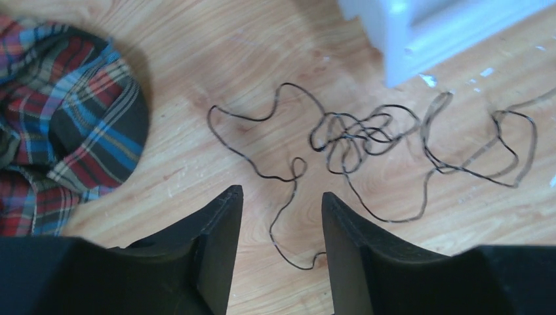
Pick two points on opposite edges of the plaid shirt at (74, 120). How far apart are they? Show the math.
True size: about 13.5 cm
Opposite edges: (74, 27), (74, 208)
Apparent size = 208 - 27 = 181 px
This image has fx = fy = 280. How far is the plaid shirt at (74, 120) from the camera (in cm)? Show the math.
Depth = focal length * true size / apparent size = 280 * 13.5 / 181 = 20.9 cm
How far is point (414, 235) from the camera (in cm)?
24.9
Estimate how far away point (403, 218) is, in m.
0.24
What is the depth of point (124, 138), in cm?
20.6
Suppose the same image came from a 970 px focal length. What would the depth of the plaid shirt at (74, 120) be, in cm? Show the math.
Depth = focal length * true size / apparent size = 970 * 13.5 / 181 = 72.3 cm
